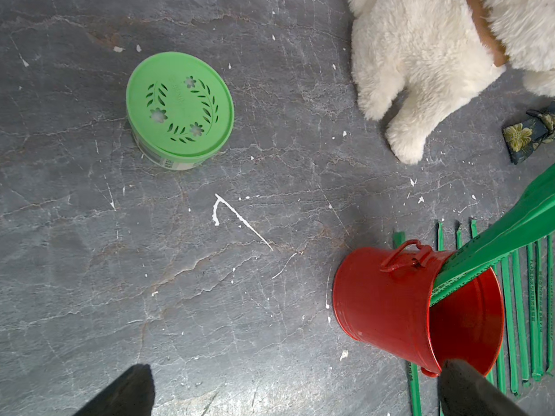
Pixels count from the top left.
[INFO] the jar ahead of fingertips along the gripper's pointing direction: 5.7 inches
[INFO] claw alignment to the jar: left by 3.0 inches, up by 2.2 inches
